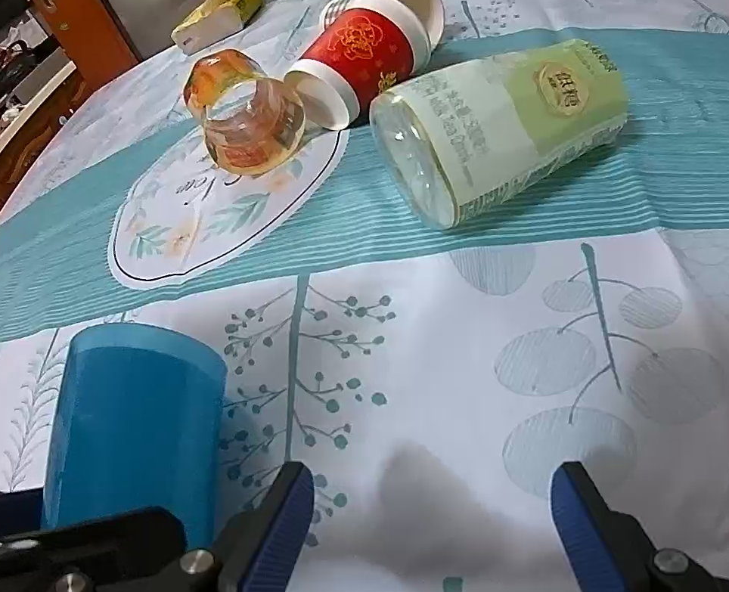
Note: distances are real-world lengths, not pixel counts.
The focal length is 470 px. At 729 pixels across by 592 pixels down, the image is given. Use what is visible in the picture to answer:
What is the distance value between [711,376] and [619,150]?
12.8 cm

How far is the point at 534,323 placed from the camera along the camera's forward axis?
0.540 feet

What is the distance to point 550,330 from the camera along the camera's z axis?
16.1cm

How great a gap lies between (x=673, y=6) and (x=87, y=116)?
2.656ft

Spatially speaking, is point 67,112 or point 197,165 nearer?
point 197,165

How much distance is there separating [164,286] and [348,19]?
0.196m

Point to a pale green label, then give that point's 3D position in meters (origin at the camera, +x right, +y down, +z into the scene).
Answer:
(497, 129), at (0.048, -0.064, 0.162)

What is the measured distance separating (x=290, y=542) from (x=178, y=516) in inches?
2.26

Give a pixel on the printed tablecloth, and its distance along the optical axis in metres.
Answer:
(657,432), 0.125 metres

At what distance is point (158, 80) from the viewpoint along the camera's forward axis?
0.556 m

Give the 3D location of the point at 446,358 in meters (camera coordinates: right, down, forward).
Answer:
(0.030, 0.023, 0.169)

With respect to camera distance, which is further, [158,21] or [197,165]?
[158,21]

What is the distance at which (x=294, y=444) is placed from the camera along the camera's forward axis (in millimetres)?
170

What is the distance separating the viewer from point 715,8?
0.927ft

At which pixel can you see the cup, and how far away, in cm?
(127, 424), 13.3 cm

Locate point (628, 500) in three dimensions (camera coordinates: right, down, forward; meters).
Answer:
(0.081, 0.063, 0.116)

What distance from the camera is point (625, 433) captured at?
129mm

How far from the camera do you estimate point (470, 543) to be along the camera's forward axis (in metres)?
0.127

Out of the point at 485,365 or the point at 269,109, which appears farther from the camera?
the point at 269,109

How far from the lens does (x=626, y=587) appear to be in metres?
0.059
